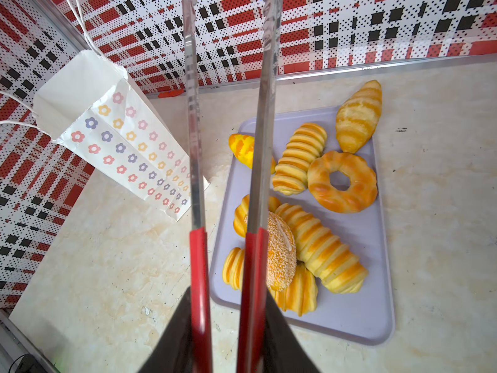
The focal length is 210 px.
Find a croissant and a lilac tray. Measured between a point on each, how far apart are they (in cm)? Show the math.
Croissant: pixel (359, 112), depth ≈ 35.3 cm
Lilac tray: pixel (355, 317), depth ≈ 27.9 cm
Gap across the image ≈ 28.5 cm
Depth gap = 35.3 - 27.9 = 7.4 cm
Distance = √(gap across the image² + depth gap²) = √(28.5² + 7.4²) = 29.4 cm
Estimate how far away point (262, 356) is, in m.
0.060
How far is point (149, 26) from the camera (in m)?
0.580
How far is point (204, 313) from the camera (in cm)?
6.7
